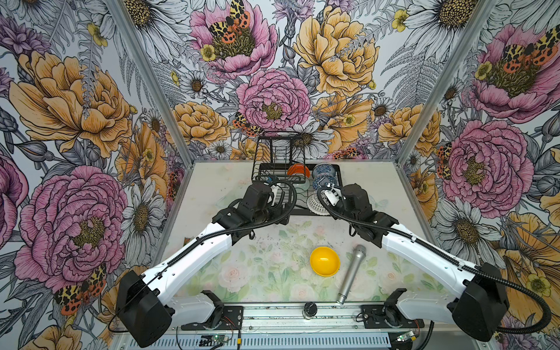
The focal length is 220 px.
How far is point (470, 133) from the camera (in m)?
0.812
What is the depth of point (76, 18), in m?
0.599
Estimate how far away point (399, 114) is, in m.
1.064
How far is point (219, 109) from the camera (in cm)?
103.9
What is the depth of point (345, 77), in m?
0.928
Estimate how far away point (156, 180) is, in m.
0.962
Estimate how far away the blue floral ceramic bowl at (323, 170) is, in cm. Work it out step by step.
True span ≈ 11.4 cm
Opposite edges: (312, 172), (334, 169)
Span in the image = √((334 − 312)² + (172 − 169)²) = 22 px
Depth = focal length × true span / span in the image = 220 × 11.4 / 22 = 114.0 cm
